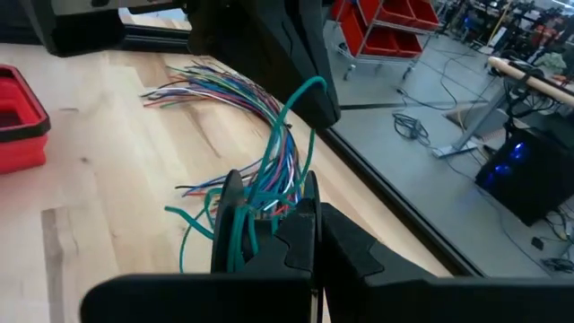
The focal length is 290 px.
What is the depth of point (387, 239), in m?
0.349
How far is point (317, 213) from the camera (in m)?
0.091
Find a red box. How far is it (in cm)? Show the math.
Location: (16, 109)
Endpoints: (25, 80), (25, 168)
Size in pixels = 168 - 80 = 88 px
Real size ~ 8.8 cm
Distance from the camera = focal length * real size / size in pixels = 290 * 8.8 / 88 = 29.0 cm
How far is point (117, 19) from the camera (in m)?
0.132
